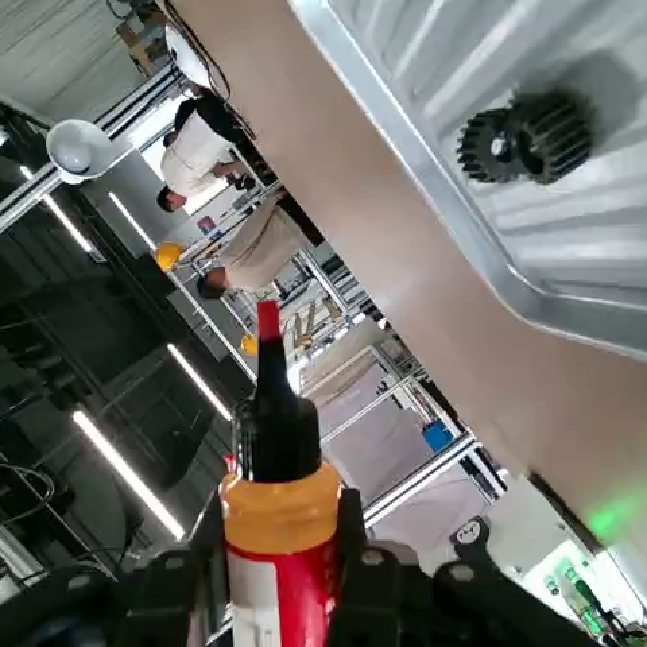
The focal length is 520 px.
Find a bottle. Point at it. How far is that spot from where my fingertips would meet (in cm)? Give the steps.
Where the fingertips would meet: at (290, 508), depth ~ 15.6 cm
Bottle: at (282, 492), depth ~ 12.4 cm
Ahead = object depth - fingertip depth = 12.4 - 15.6 = -3.2 cm
Right of the fingertips ~ 0.0 cm
Down from the fingertips ~ -1.5 cm
Distance = sqrt(ahead**2 + right**2 + down**2) = sqrt((-3.2)**2 + 0.0**2 + (-1.5)**2) = 3.5 cm
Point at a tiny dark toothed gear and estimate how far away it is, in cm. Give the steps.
Position in the image: (488, 167)
Edges: (480, 114), (491, 182)
Apparent span = sqrt((491 - 480)**2 + (182 - 114)**2) = 69 px
Actual span ~ 2.0 cm
Distance = focal length * actual span / apparent span = 520 * 2.0 / 69 = 15.1 cm
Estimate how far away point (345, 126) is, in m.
0.365
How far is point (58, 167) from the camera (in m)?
0.940
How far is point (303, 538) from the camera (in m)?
0.122
